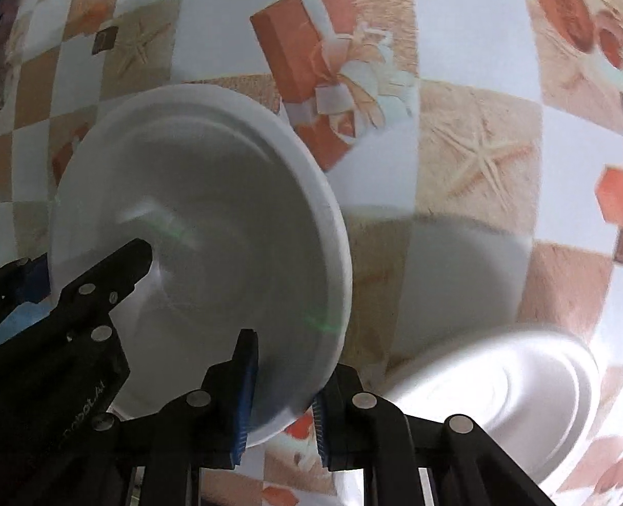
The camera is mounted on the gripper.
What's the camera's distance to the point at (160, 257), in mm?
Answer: 141
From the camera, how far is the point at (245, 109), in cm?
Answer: 9
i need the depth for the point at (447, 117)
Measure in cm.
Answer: 12
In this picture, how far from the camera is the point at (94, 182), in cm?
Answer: 12
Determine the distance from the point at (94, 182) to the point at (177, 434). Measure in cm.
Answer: 12
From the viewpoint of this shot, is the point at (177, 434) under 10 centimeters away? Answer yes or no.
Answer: yes
